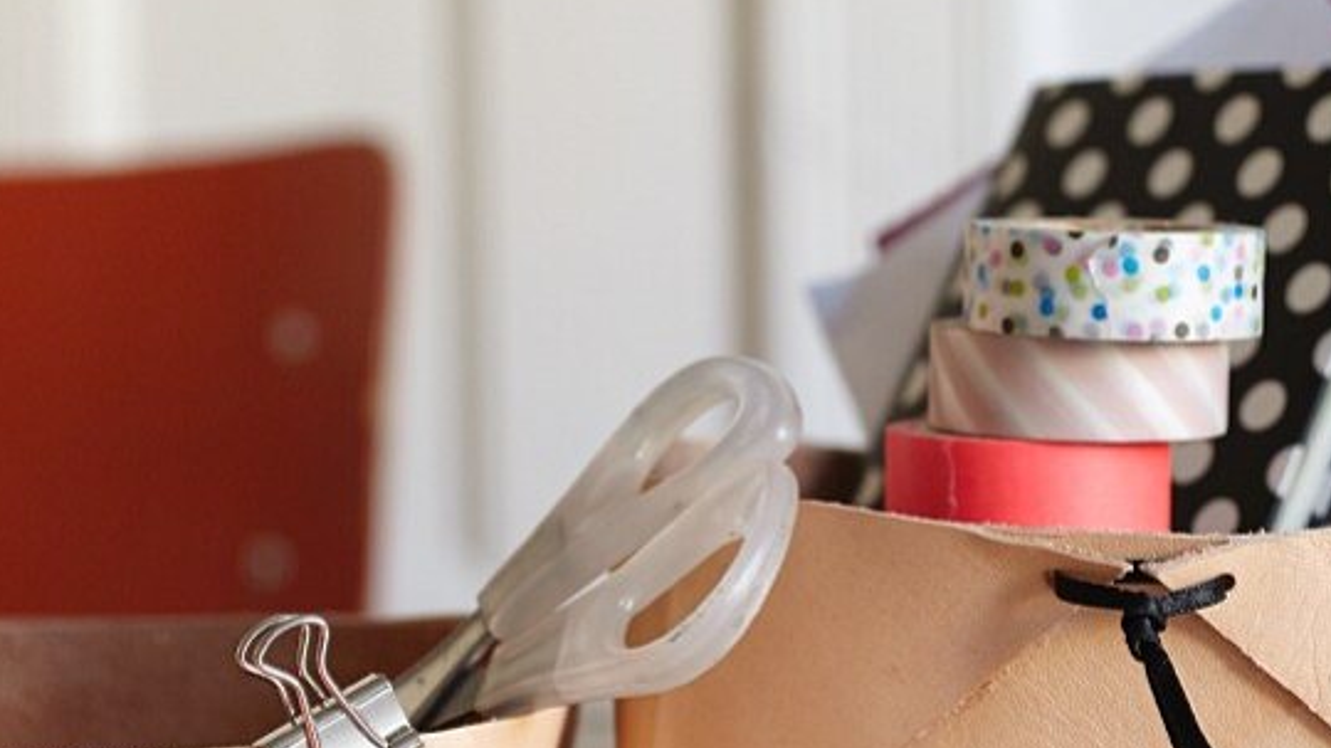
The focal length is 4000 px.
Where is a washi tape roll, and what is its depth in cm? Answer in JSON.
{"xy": [1112, 282], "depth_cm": 69.5}
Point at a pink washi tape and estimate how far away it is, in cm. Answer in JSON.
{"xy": [1075, 388], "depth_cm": 70.9}
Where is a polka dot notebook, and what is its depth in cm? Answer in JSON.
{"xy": [1314, 218], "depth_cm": 78.3}
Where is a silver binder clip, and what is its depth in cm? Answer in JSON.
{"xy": [322, 717], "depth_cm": 65.7}
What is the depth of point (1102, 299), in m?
0.696
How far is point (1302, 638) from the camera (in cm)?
67.6
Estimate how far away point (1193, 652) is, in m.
0.678
